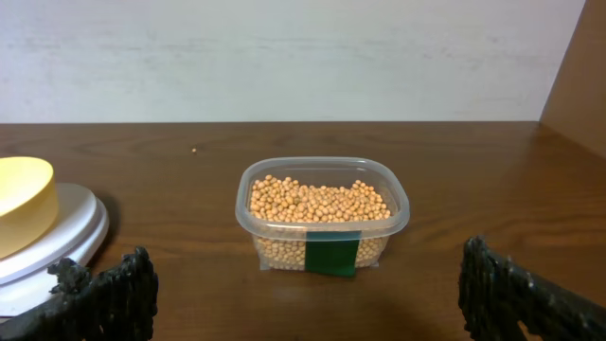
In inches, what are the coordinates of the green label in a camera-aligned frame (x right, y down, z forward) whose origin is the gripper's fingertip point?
[1.0, 1.7, 7.2]

